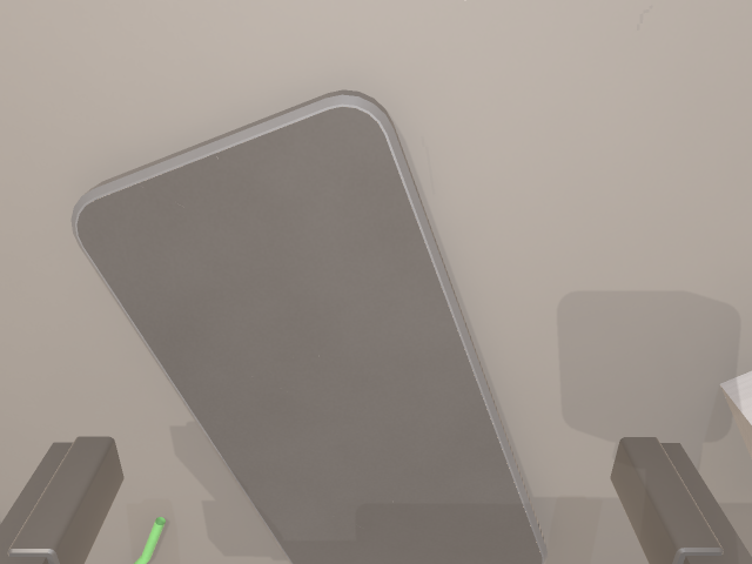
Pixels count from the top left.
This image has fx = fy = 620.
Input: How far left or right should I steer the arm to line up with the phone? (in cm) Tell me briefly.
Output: Estimate: 1.2 cm left.
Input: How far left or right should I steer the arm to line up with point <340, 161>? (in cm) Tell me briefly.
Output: Estimate: 0.6 cm left.
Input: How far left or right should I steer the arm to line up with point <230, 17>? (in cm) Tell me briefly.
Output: Estimate: 2.7 cm left.
